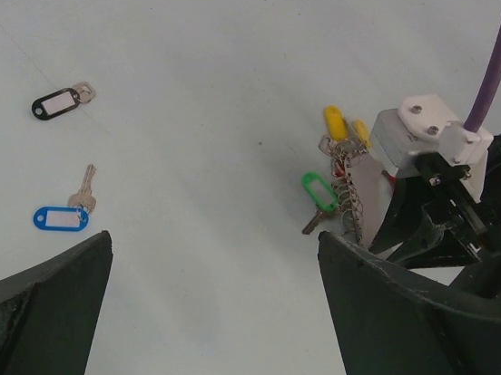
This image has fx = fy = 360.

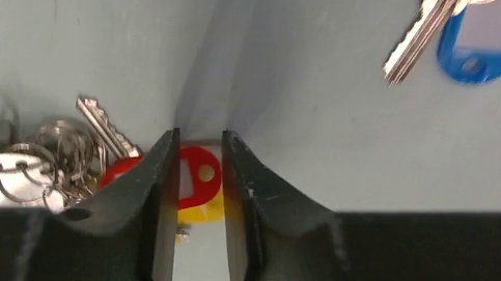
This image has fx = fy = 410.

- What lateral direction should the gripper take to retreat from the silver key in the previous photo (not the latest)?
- right
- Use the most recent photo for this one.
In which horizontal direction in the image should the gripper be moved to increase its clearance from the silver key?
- right
